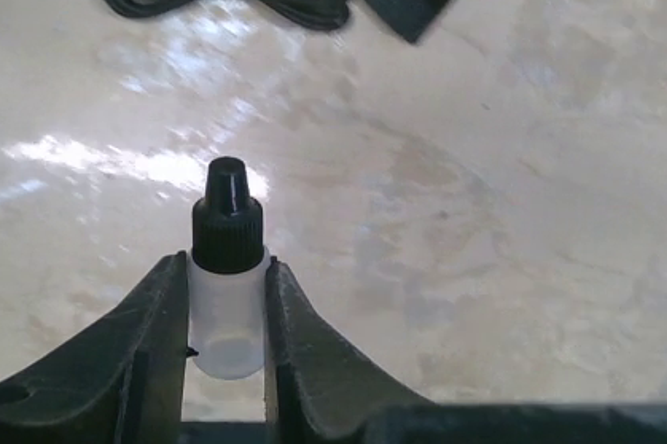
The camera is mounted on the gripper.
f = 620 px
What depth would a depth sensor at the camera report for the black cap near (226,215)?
13.3 centimetres

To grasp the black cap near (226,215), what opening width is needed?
1.5 centimetres

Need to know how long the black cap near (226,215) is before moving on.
2.5 centimetres

